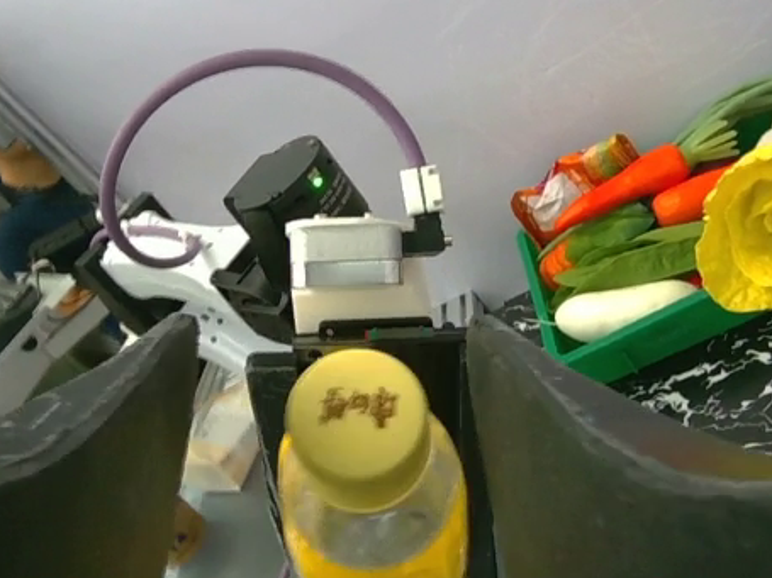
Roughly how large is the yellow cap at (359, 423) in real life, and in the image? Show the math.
Actual span ≈ 3.7 cm
Endpoints: (326, 357), (398, 501)
Span in the image = √((398 - 326)² + (501 - 357)²) = 161 px
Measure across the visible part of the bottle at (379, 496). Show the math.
Actual span ≈ 5.1 cm
Endpoints: (279, 496), (465, 496)
Span in the image = 465 - 279 = 186 px
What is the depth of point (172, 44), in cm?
76.1
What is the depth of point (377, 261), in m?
0.246
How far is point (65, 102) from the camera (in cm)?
81.9
